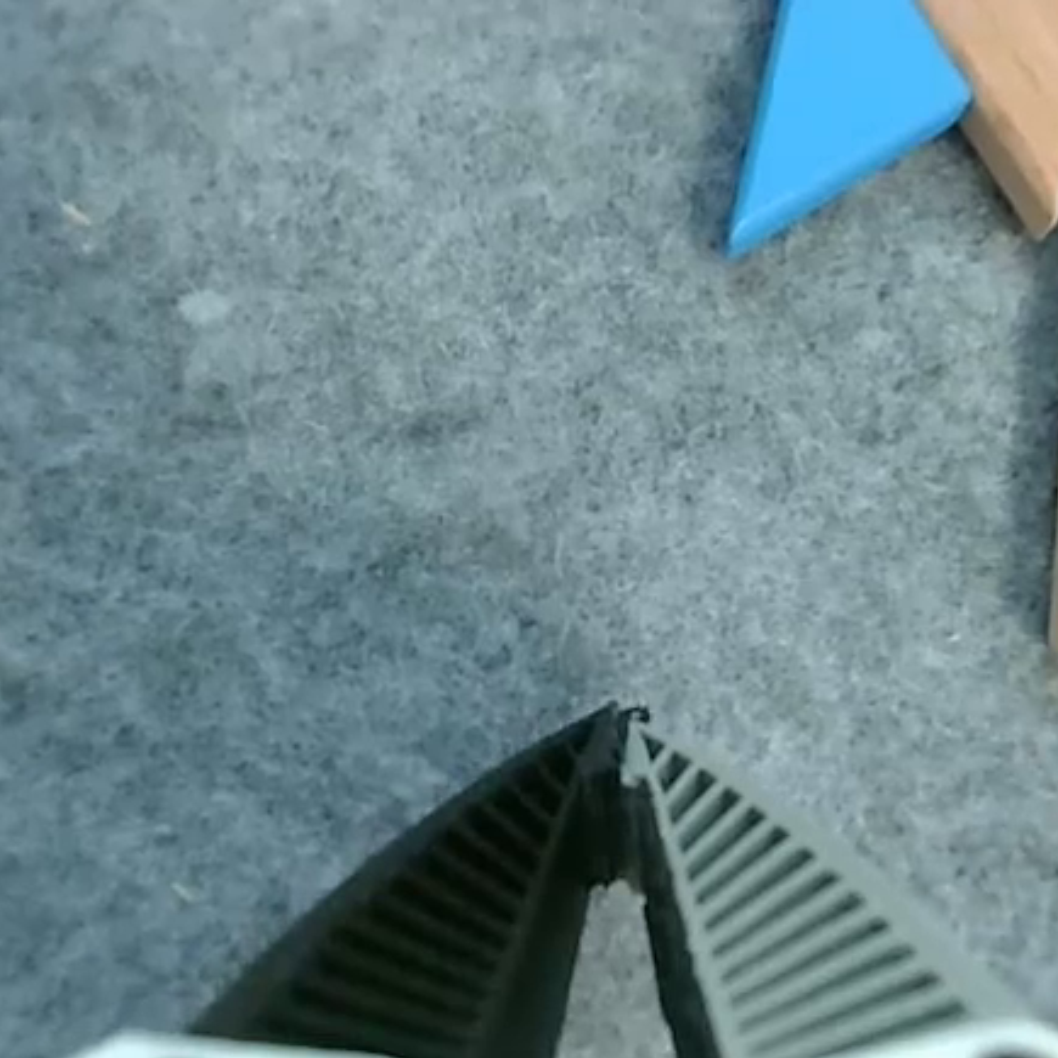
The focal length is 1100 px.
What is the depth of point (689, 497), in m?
0.136
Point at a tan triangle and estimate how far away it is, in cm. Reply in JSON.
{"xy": [1022, 49], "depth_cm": 13.1}
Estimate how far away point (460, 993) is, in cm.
8.6
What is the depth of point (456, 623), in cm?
13.5
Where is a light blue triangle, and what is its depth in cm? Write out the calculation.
Pixel: (864, 83)
Edge pixels: (772, 44), (855, 178)
Apparent size = sqrt((855 - 772)^2 + (178 - 44)^2) = 158 px
Real size: about 1.9 cm
Distance from the camera = focal length * real size / apparent size = 1100 * 1.9 / 158 = 13.2 cm
